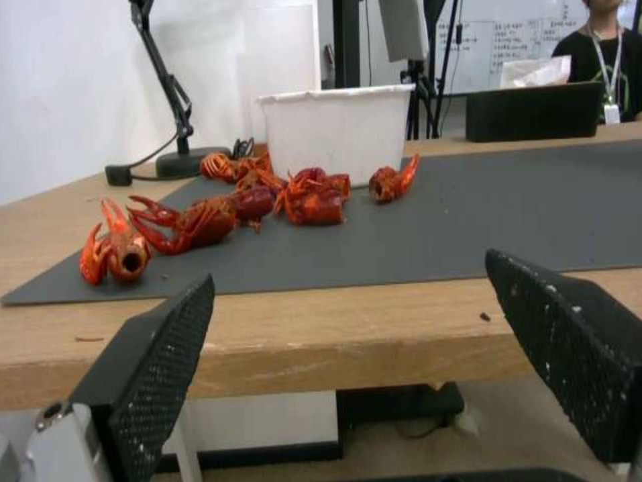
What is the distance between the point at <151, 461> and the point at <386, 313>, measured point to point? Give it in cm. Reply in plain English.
The 3D distance between the point at <151, 461> and the point at <386, 313> comes to 13.0 centimetres.

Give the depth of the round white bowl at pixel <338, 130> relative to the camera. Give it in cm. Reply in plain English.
The round white bowl at pixel <338, 130> sits 38.2 centimetres from the camera.

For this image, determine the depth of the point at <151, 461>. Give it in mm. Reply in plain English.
The point at <151, 461> appears at a camera distance of 78 millimetres.

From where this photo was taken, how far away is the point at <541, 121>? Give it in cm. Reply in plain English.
The point at <541, 121> has a depth from the camera of 64.7 centimetres.

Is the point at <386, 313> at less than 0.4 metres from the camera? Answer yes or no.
yes

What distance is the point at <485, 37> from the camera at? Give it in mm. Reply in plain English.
From where the picture was taken, the point at <485, 37> is about 2340 millimetres away.

